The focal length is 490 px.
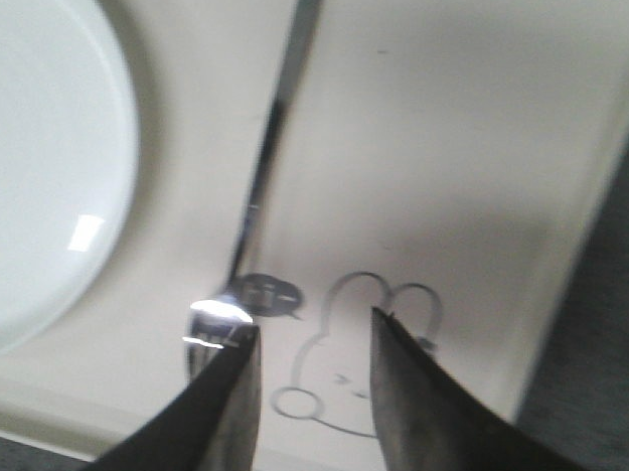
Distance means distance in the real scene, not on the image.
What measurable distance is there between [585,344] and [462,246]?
0.213 feet

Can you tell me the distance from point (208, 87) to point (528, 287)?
15.4cm

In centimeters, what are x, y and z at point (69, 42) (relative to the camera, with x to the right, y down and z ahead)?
(-9.8, -7.7, 19.7)

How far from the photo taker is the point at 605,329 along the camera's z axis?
20.7cm

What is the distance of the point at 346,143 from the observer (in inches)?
7.95

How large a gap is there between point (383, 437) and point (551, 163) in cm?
14.4

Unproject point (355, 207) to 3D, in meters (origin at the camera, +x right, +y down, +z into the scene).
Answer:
(0.017, -0.011, 0.205)

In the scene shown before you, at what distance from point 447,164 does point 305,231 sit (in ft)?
0.210

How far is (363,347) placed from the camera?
21.1 cm

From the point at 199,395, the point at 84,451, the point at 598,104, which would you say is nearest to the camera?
the point at 199,395

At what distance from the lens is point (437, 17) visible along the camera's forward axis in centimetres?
19.4

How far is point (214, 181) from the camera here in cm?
20.6

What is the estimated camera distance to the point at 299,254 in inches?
8.19

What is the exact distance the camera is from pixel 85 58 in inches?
7.72

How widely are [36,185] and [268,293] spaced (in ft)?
0.350

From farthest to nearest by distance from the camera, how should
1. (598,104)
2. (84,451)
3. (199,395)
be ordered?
1. (84,451)
2. (598,104)
3. (199,395)

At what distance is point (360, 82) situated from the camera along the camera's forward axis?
0.652ft

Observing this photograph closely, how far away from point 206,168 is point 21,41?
0.297 feet

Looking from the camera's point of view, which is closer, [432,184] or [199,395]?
[199,395]

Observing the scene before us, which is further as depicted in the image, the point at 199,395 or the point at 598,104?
the point at 598,104

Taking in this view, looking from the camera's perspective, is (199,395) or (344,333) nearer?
(199,395)

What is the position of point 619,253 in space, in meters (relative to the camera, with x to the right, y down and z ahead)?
(0.123, 0.007, 0.203)

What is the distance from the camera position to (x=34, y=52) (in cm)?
20.1
